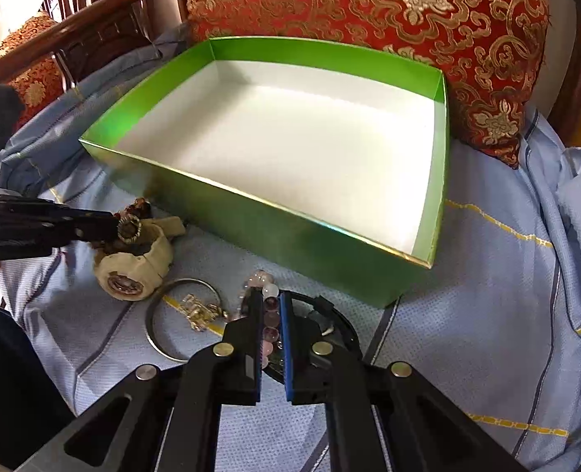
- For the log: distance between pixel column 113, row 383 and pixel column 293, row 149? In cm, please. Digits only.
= 24.4
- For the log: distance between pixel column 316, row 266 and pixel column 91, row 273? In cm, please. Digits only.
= 19.1
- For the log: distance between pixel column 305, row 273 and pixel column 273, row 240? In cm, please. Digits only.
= 3.6
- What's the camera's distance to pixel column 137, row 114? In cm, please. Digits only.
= 21.1
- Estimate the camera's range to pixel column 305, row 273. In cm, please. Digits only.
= 16.0
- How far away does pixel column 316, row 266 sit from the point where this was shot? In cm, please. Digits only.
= 14.2
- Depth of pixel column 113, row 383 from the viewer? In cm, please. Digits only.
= 12.7
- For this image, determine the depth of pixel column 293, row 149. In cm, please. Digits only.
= 22.3
